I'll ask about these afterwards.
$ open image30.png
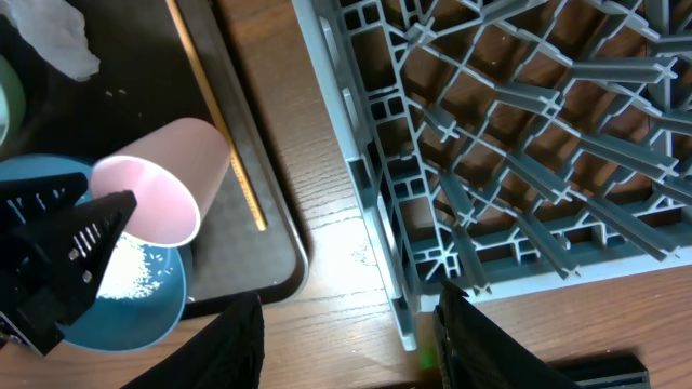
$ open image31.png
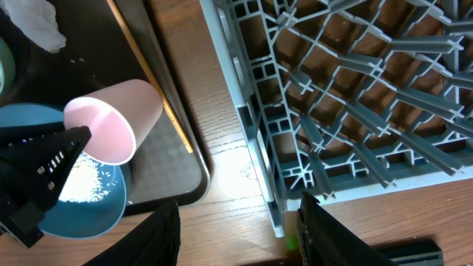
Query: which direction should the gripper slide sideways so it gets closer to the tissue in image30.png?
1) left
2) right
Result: 1)
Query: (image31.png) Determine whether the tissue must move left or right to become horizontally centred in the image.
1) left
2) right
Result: 2)
